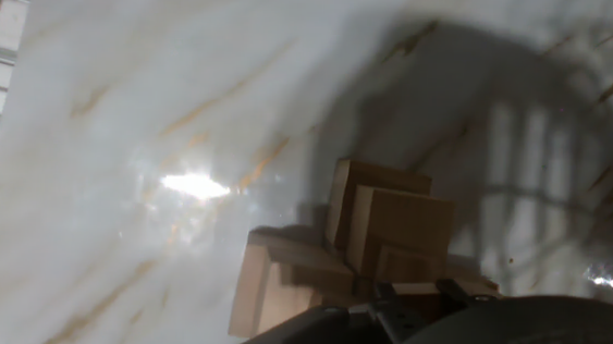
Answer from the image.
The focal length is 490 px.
- Give me the depth of the spot at x=82, y=211.
- approx. 36 centimetres
- Tell me the distance from the viewpoint to the spot at x=588, y=39.
- approx. 40 centimetres
- What's the camera depth reading for the spot at x=81, y=125?
- approx. 36 centimetres
- Checking: how far is the spot at x=554, y=271 from my camera right now?
- approx. 40 centimetres
- what depth is the spot at x=293, y=21 at
- approx. 38 centimetres
- Looking at this photo, what's the depth of the spot at x=307, y=246?
- approx. 35 centimetres
- So how far is the spot at x=307, y=246 from the spot at x=81, y=125?
- approx. 18 centimetres
- Camera distance of the spot at x=513, y=24?
- approx. 39 centimetres
